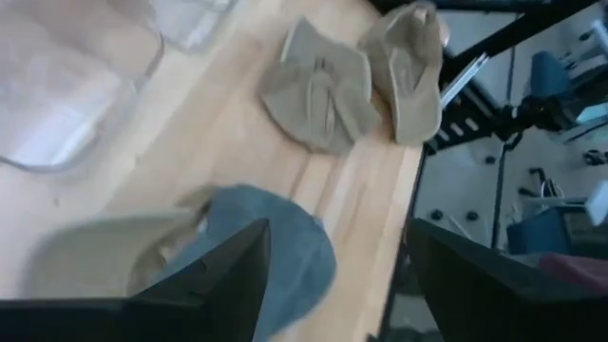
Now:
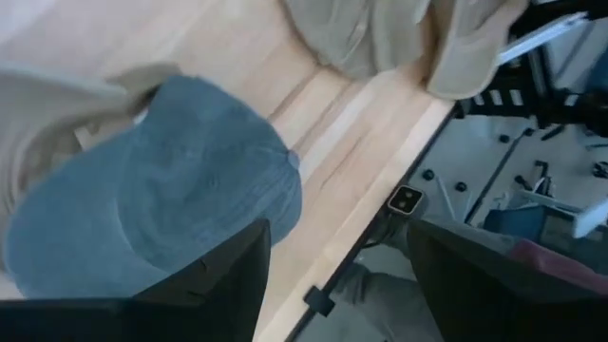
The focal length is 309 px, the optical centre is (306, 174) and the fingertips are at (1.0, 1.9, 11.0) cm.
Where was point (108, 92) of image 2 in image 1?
[178, 213]
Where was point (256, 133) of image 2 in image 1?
[286, 209]
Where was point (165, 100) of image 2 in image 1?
[219, 206]
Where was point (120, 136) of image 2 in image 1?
[192, 242]
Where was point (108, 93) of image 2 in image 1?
[179, 214]
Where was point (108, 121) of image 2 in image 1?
[180, 235]
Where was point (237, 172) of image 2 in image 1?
[281, 241]
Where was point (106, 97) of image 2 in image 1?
[178, 218]
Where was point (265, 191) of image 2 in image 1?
[305, 250]
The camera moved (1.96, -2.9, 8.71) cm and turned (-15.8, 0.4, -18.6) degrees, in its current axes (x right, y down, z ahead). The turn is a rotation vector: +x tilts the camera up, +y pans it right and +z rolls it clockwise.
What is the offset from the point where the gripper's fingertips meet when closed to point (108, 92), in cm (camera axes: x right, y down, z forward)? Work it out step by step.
Same point in image 1: (178, 213)
Lens distortion: small
With the camera's turn undone = (178, 213) rotated by (15.8, -0.4, 18.6) degrees = (181, 84)
Disparity in x = 181 − 108 = 73 px
Pixels from centre = 181 − 306 = -125 px
Depth = (focal length × move right − pixels from centre × move ahead) ÷ disparity = (309 × 1.96 − (-125) × 8.71) ÷ 73 = (605.64 − (-1088.75)) ÷ 73 = 1694.39 ÷ 73 = 23.2 cm
Right of the camera ≈ -15.0 cm
Down from the camera ≈ -6.2 cm
From the fingertips = (right, down, depth) − fingertips = (-15.0, -6.2, 23.2) − (1.0, 1.9, 11.0) = (-16.0, -8.1, 12.2) cm
If I closed now, would that point be between the fingertips? no
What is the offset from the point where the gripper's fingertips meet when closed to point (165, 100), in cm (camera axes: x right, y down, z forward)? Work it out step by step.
Same point in image 1: (219, 206)
Lens distortion: small
With the camera's turn undone = (219, 206) rotated by (15.8, -0.4, 18.6) degrees = (223, 91)
Disparity in x = 223 − 165 = 58 px
Pixels from centre = 223 − 306 = -83 px
Depth = (focal length × move right − pixels from centre × move ahead) ÷ disparity = (309 × 1.96 − (-83) × 8.71) ÷ 58 = (605.64 − (-722.93)) ÷ 58 = 1328.57 ÷ 58 = 22.9 cm
Right of the camera = (x − centre x) × depth ÷ focal length = (165 − 306) × 22.9 ÷ 309 = -10.4 cm
Down from the camera = (y − centre y) × depth ÷ focal length = (100 − 174) × 22.9 ÷ 309 = -5.5 cm
From the fingertips = (right, down, depth) − fingertips = (-10.4, -5.5, 22.9) − (1.0, 1.9, 11.0) = (-11.4, -7.4, 11.9) cm
If I closed now, would that point be between the fingertips? no
